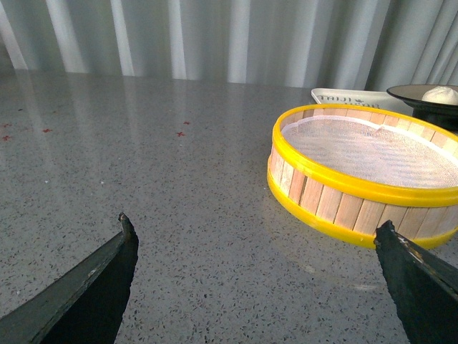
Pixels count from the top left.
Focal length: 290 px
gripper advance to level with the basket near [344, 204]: 12.8 centimeters.
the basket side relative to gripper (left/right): Right.
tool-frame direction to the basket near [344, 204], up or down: Down.
